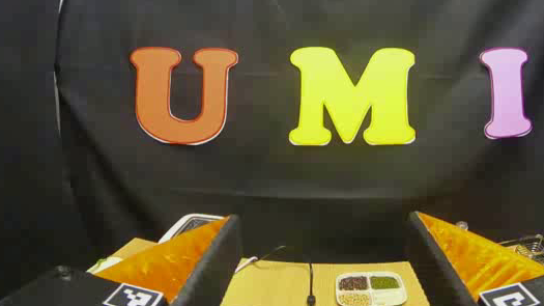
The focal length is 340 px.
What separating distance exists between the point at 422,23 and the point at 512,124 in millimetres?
423

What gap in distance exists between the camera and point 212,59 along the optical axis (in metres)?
0.832

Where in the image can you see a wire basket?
[534,246]

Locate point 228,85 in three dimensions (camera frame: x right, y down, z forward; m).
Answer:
(-0.116, -0.193, 0.842)

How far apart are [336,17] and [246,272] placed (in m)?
0.777

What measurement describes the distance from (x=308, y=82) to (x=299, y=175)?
275 millimetres

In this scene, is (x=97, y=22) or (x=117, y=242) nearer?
(x=97, y=22)

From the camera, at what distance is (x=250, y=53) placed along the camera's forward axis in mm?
820

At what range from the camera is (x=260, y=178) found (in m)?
0.882

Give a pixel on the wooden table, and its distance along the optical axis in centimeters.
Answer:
(294, 289), 71.9 centimeters

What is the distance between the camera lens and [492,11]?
692 mm

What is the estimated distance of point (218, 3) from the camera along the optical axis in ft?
2.628

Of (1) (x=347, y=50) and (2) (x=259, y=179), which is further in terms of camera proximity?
(2) (x=259, y=179)

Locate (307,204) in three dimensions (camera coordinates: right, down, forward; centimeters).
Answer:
(8.9, 15.9, 87.7)

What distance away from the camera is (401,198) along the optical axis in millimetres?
844

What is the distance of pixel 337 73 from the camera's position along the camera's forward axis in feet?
2.621

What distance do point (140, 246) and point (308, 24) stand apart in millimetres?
851

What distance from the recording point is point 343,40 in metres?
0.782

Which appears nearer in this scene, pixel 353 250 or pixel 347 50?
pixel 347 50
